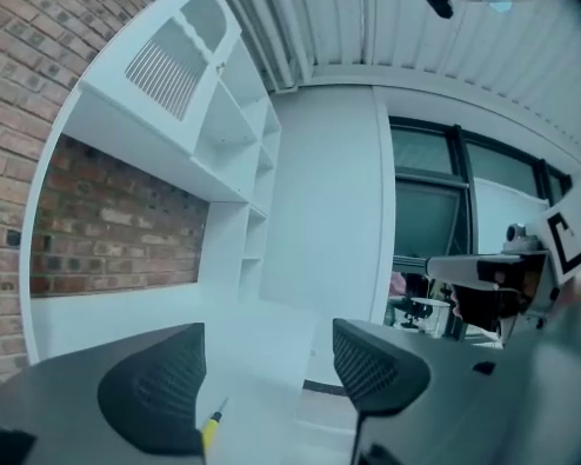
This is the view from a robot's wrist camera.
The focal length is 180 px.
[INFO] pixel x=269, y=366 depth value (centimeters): 37.0
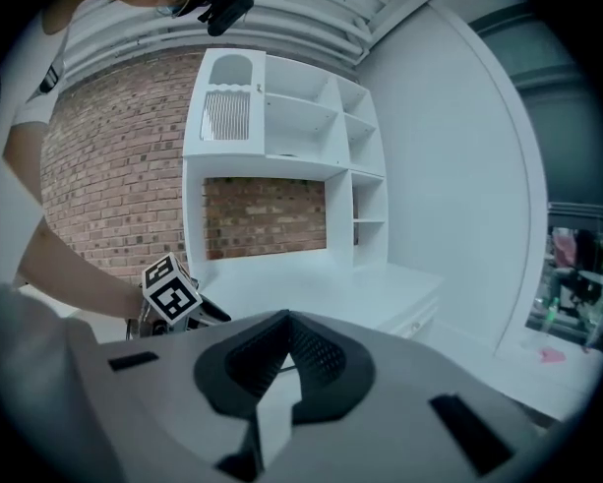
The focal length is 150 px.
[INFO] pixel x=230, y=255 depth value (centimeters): 77.0
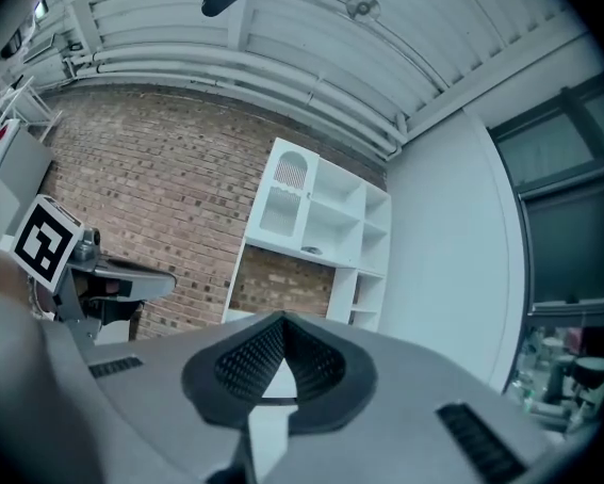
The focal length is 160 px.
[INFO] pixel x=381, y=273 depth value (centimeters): 106.8
